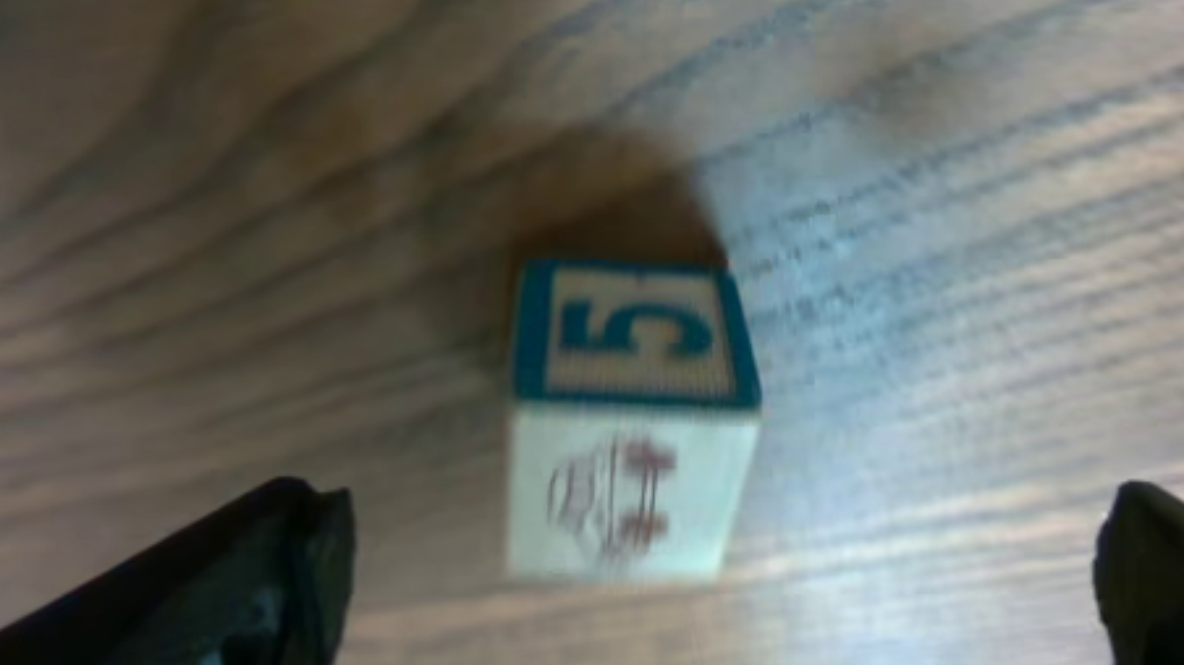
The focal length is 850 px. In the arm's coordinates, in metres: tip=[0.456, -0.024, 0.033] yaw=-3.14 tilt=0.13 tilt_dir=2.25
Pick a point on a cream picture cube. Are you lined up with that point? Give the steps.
Cream picture cube: pixel (632, 428)
Going straight down, the gripper lands at: (678, 477)
Offset right in the image ≈ -0.005 m
Offset up in the image ≈ 0.008 m
Image right, in the arm's axes = (cos(yaw), sin(yaw)) = (cos(-3.14), sin(-3.14)) = (-1.000, -0.002)
Image up, in the arm's axes = (-sin(yaw), cos(yaw)) = (0.002, -1.000)
Move = offset right · image right + offset up · image up = -0.005 · (-1.000, -0.002) + 0.008 · (0.002, -1.000) = (0.005, -0.008) m
Goal = tip + move = (0.456, -0.024) + (0.005, -0.008) = (0.461, -0.032) m
Length of the move = √(0.005² + (-0.008)²) = 0.009 m
Lined up (within 0.02 m)? 0.009 < 0.02, so yes
